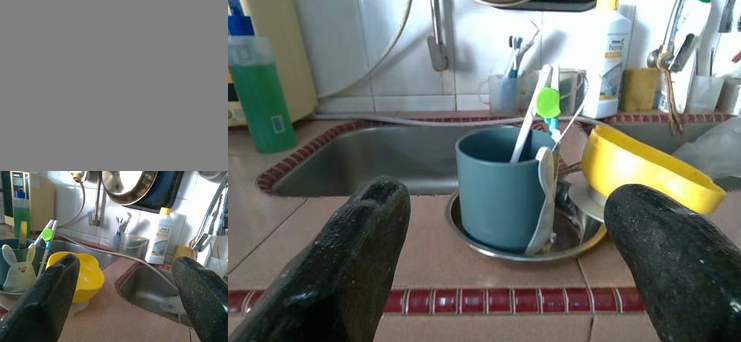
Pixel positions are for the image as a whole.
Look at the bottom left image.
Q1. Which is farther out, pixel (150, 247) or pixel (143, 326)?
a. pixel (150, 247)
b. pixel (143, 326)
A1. a

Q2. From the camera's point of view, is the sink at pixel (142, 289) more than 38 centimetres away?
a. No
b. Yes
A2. b

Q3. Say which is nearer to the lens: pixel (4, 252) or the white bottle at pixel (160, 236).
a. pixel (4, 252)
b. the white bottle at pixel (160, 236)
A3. a

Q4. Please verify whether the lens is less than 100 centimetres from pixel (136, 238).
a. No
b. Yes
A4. b

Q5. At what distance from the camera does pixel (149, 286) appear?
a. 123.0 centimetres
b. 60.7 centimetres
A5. b

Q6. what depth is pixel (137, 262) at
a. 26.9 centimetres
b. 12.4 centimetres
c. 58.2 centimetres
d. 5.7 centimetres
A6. c

